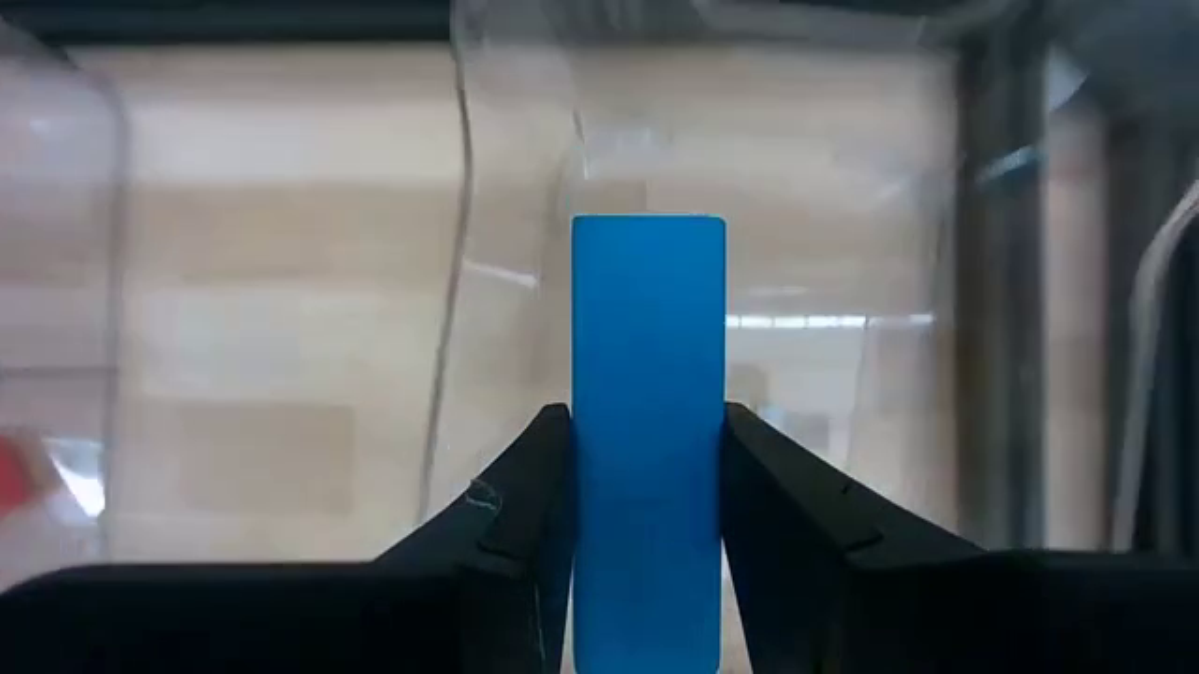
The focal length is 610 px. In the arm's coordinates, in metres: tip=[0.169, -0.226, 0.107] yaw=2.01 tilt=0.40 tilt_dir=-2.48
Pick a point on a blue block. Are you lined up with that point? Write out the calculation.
Blue block: at (647, 259)
Where the gripper would land: (654, 435)
Error right in the image ≈ -0.001 m
Error up in the image ≈ 0.028 m
Image right, in the arm's axes = (cos(yaw), sin(yaw)) = (cos(2.01), sin(2.01)) = (-0.425, 0.905)
Image up, in the arm's axes = (-sin(yaw), cos(yaw)) = (-0.905, -0.425)
Move = error right × image right + error up × image up = -0.001 × (-0.425, 0.905) + 0.028 × (-0.905, -0.425) = (-0.025, -0.013) m
Target = tip + move = (0.169, -0.226) + (-0.025, -0.013) = (0.144, -0.239) m
Length of the move = √((-0.025)² + (-0.013)²) = 0.028 m
Lined up (within 0.02 m)? 0.028 ≥ 0.02, so no
